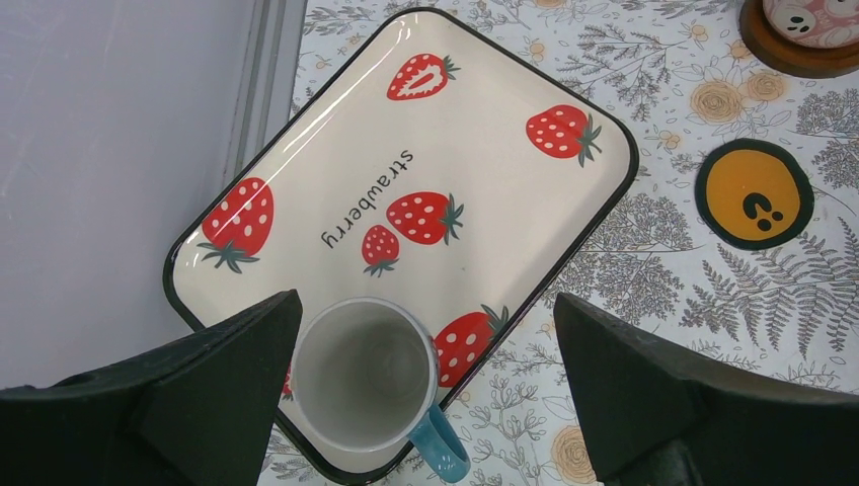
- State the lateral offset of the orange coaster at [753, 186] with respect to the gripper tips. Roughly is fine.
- Right: 0.25 m.
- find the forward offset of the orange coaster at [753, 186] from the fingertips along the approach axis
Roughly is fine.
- Approx. 0.17 m.
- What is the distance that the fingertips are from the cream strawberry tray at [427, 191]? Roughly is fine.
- Approx. 0.23 m.
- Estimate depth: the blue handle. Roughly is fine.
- Approx. 0.24 m.
